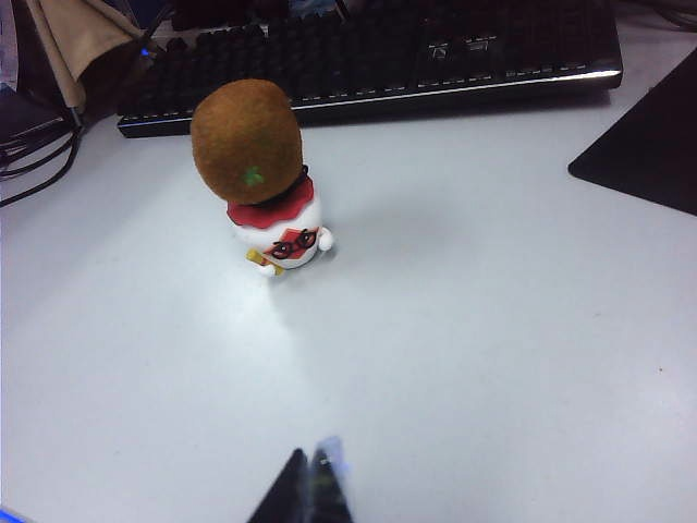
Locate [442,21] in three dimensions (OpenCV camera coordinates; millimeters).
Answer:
(73, -198, 413)

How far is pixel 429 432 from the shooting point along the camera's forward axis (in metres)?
0.210

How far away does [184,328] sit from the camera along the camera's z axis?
283 millimetres

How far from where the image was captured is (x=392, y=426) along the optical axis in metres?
0.215

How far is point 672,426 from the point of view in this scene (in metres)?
0.192

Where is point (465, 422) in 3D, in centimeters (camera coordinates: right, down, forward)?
(4.7, 6.9, 21.0)

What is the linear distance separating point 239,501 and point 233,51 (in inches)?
16.03

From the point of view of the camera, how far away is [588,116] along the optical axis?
1.137 feet

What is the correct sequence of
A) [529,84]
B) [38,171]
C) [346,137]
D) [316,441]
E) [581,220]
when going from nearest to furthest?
[316,441] < [581,220] < [529,84] < [346,137] < [38,171]

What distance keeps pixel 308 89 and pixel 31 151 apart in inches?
12.32

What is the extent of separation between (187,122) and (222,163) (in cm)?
24.0

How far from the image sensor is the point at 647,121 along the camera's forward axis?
326 mm

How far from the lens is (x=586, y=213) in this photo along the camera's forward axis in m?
0.282

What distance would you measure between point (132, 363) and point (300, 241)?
0.371ft

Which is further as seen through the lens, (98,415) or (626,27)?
(626,27)

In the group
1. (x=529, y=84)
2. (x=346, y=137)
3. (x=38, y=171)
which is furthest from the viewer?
(x=38, y=171)

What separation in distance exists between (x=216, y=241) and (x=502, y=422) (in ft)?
0.708

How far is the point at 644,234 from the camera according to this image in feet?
0.859

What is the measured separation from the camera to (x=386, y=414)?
220 millimetres

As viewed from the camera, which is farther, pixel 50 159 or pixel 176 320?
pixel 50 159

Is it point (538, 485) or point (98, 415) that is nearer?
point (538, 485)

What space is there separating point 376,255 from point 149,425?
0.149 metres

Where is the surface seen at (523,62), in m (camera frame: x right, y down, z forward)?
(0.118, -0.138, 0.348)
